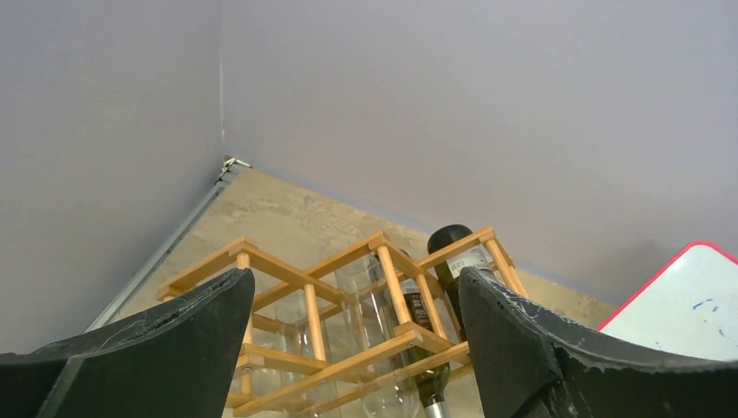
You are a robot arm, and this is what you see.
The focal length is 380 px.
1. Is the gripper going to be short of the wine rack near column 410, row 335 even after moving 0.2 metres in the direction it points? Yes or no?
no
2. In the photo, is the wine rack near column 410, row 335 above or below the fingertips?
below
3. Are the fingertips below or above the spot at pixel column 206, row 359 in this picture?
above
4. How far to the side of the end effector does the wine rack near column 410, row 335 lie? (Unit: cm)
4.2 centimetres to the right
